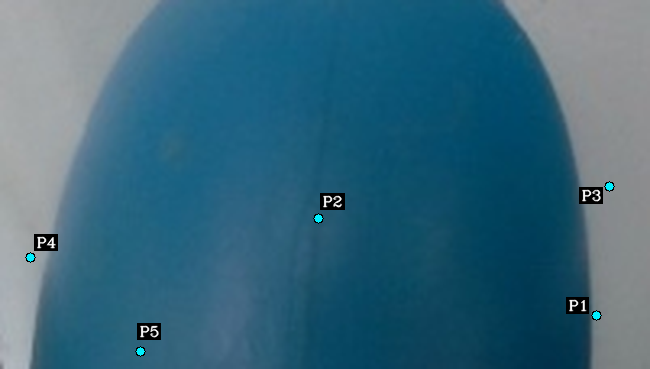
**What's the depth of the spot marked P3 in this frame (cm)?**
21.7 cm

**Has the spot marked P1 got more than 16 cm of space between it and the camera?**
Yep

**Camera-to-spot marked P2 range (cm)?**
7.6 cm

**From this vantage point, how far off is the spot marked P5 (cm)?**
8.4 cm

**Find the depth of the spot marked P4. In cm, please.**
22.8 cm

